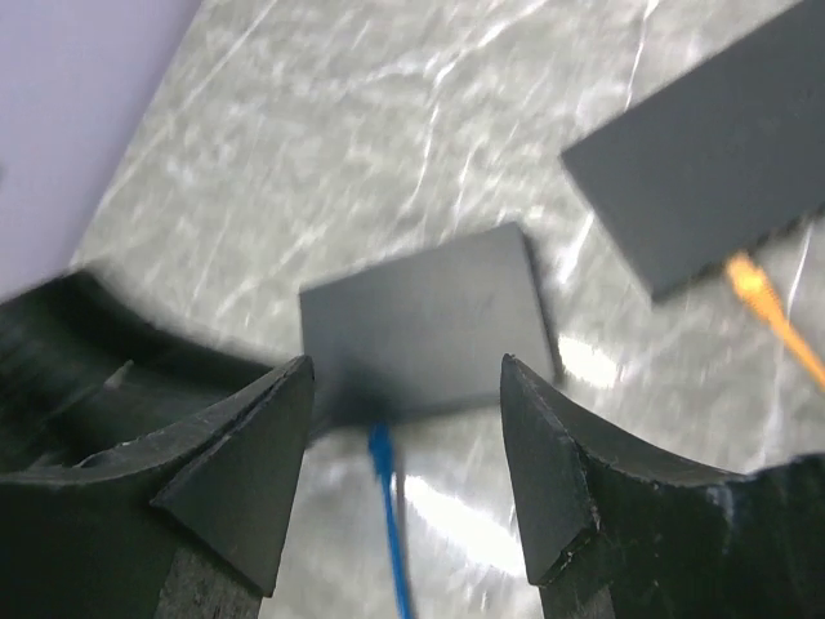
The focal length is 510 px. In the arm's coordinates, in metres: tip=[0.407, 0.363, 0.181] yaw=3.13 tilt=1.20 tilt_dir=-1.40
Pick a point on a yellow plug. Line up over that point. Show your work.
Yellow plug: pixel (752, 284)
Going straight down, the gripper lands at: (537, 411)
Error right in the picture ≈ 0.112 m
Error up in the picture ≈ 0.055 m
Picture right, in the arm's axes = (cos(yaw), sin(yaw)) = (cos(3.13), sin(3.13)) = (-1.000, 0.012)
Picture up, in the arm's axes = (-sin(yaw), cos(yaw)) = (-0.012, -1.000)
Move = error right · picture right + error up · picture up = 0.112 · (-1.000, 0.012) + 0.055 · (-0.012, -1.000) = (-0.113, -0.054) m
New position = tip + move = (0.407, 0.363) + (-0.113, -0.054) = (0.294, 0.309) m
Length of the move = √((-0.113)² + (-0.054)²) = 0.125 m
Lined up before moving (within 0.02 m)? 0.125 ≥ 0.02, so no
